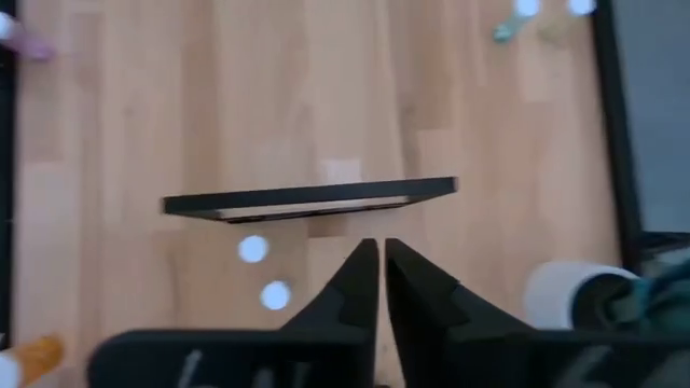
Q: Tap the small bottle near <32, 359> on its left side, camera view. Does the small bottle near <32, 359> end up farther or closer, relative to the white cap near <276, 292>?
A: closer
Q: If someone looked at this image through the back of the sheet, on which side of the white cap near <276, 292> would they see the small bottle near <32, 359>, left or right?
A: right
